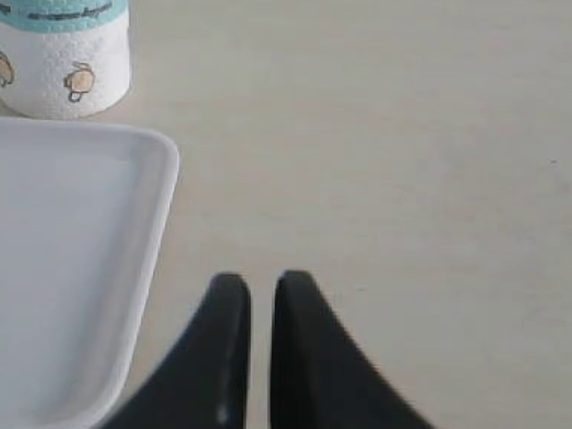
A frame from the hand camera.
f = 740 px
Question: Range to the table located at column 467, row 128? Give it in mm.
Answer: 459 mm

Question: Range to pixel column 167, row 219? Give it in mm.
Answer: 382 mm

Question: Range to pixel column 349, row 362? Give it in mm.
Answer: 92 mm

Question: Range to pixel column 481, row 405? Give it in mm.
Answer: 312 mm

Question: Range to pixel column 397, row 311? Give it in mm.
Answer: 346 mm

